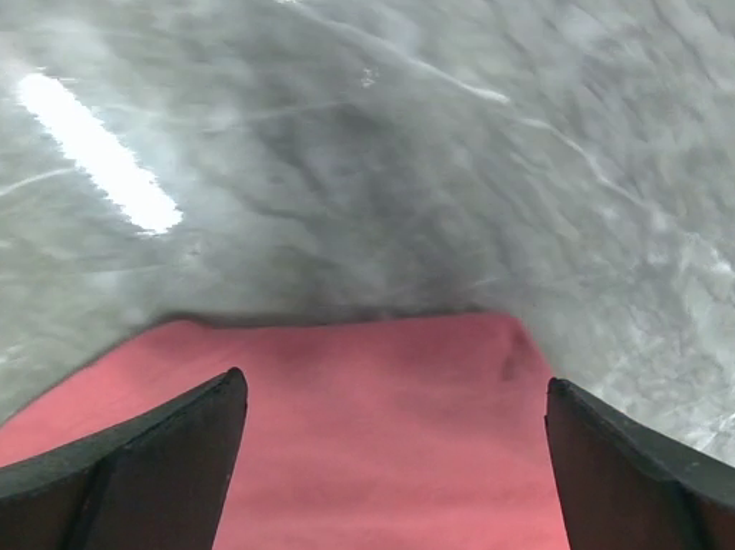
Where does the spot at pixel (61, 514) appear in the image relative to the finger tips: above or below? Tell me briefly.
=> The spot at pixel (61, 514) appears below the finger tips in the image.
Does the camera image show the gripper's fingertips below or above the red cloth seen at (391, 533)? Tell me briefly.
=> The gripper's fingertips appear above the red cloth seen at (391, 533) in the camera image.
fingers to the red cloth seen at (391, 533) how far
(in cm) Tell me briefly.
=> About 11.8 cm.
